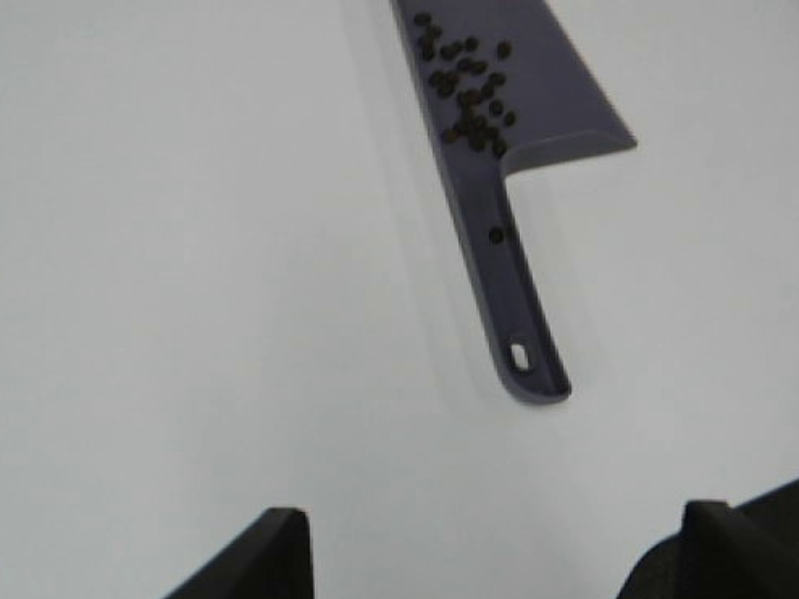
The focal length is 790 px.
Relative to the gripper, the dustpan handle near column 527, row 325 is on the right.
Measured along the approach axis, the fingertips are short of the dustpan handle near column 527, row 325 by 24.8 cm.
